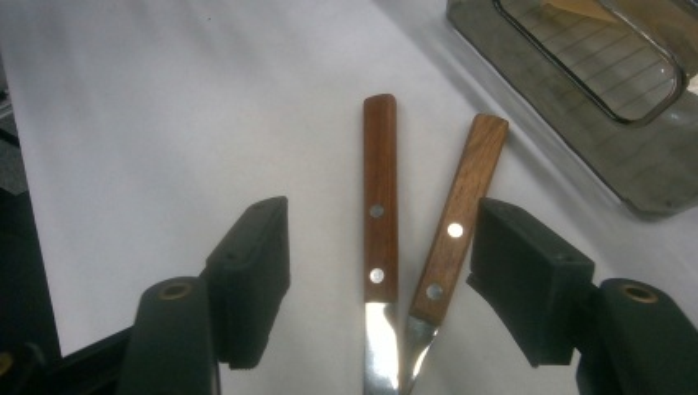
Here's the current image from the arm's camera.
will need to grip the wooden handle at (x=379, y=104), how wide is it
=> 0.014 metres
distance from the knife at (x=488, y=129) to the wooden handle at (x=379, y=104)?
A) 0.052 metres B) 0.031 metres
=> A)
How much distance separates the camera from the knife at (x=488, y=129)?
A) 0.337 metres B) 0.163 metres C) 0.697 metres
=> B)
